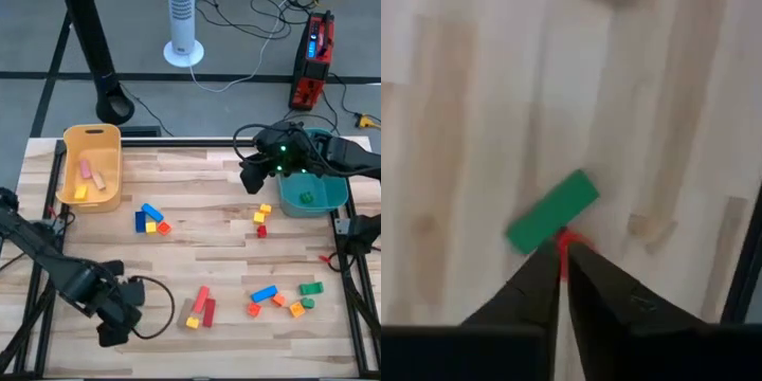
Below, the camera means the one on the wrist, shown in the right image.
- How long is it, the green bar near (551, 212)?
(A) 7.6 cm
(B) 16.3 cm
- A
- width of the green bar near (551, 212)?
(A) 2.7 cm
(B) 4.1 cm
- A
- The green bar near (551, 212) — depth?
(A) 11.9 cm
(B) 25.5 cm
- B
